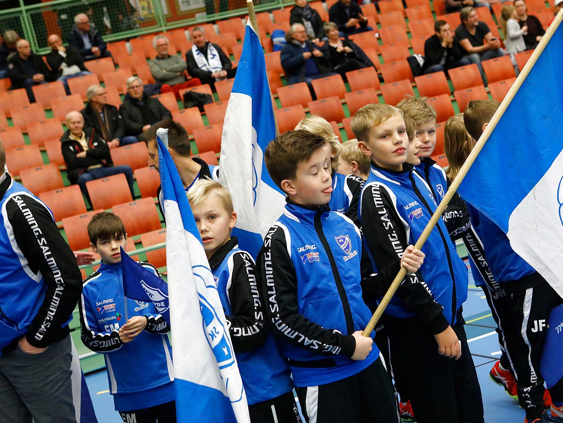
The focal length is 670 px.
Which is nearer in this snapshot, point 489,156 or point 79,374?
point 489,156

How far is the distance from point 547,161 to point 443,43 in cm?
837

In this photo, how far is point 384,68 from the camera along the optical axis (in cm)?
1075

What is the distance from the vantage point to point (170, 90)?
10.5m

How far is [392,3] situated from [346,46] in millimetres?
3054

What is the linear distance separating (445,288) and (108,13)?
10.9 meters

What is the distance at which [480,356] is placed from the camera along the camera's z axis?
16.0 feet

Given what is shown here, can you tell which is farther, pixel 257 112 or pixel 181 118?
pixel 181 118

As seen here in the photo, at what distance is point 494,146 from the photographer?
2.83 m

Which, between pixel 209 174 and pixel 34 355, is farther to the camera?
pixel 209 174

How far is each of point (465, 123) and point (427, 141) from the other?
1.17 feet

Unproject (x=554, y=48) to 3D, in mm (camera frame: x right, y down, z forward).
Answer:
(1183, -705, 2840)

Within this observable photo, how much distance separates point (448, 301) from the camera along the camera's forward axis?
297 cm

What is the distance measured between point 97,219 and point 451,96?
7.87m

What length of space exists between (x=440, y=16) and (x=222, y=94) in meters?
5.14

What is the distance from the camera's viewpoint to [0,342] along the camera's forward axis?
3169 mm

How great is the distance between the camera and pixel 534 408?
353 centimetres

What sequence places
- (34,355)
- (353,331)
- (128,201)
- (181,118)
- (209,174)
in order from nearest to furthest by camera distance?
(353,331) < (34,355) < (209,174) < (128,201) < (181,118)

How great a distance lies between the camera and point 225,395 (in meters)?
2.42

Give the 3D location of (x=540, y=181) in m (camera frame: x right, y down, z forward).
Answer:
(1.12, -0.13, 2.85)

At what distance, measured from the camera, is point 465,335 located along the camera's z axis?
3.14 metres

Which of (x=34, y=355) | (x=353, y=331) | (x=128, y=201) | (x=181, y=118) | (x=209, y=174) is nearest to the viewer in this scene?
(x=353, y=331)

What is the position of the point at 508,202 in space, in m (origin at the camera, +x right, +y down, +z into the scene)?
(0.98, -0.04, 2.85)
